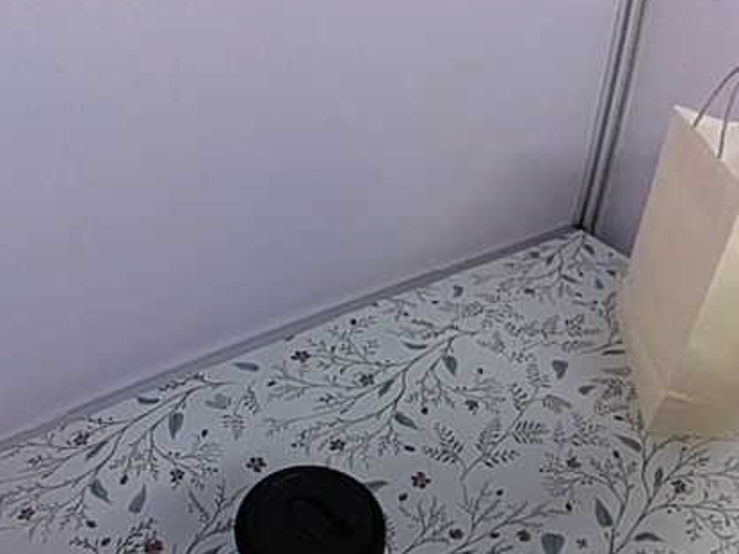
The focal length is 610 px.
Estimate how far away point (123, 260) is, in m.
0.501
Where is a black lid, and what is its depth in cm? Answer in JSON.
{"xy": [308, 522], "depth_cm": 33.2}
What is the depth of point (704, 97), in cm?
70.4
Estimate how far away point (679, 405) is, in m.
0.548
